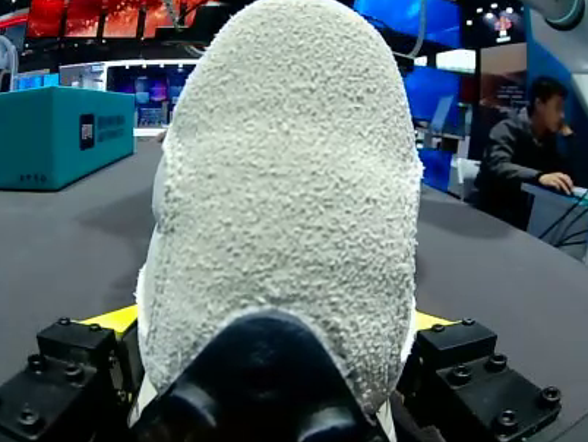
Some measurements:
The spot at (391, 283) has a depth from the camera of 6.6 centimetres.
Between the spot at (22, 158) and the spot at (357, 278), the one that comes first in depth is the spot at (357, 278).
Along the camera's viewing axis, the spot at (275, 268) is 6.2 centimetres out.
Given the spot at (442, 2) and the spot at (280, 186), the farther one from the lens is the spot at (442, 2).
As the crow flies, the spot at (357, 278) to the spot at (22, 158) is 44.9 centimetres.
